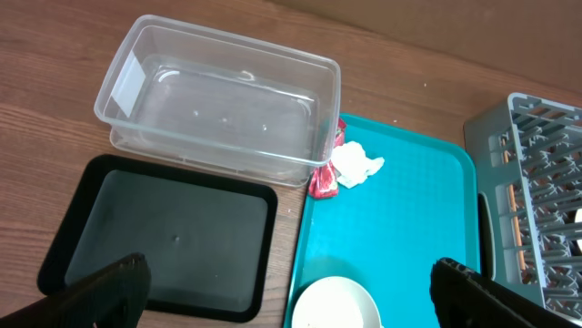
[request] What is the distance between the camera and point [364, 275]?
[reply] About 45.4 cm.
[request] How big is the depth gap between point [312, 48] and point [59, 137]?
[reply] About 15.5 cm.
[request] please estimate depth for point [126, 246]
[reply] About 41.0 cm.
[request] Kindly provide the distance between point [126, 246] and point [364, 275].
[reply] About 35.0 cm.
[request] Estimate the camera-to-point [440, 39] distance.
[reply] About 63.6 cm.
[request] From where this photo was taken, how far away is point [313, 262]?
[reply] About 44.9 cm.
